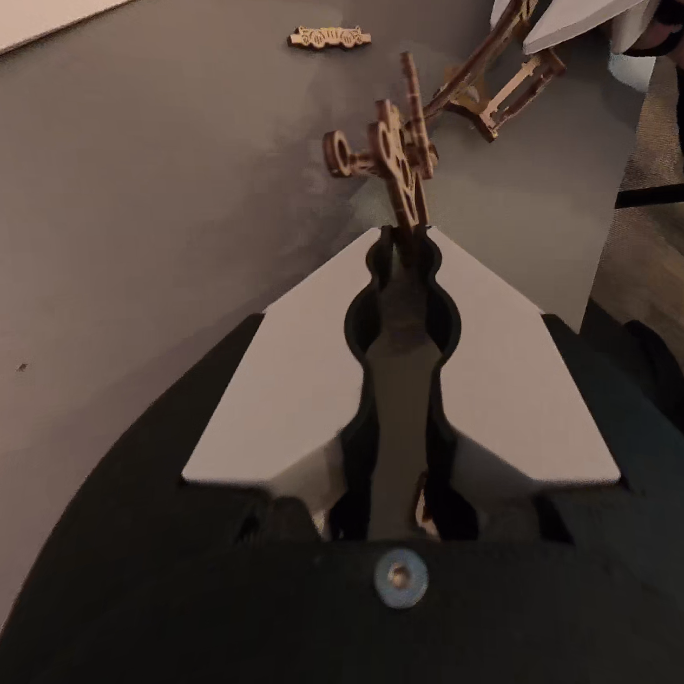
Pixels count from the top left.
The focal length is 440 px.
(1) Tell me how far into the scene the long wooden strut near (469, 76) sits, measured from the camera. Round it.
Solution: 0.13 metres
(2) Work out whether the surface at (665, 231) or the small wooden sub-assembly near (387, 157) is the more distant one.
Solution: the surface at (665, 231)
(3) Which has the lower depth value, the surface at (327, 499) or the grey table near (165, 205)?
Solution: the surface at (327, 499)
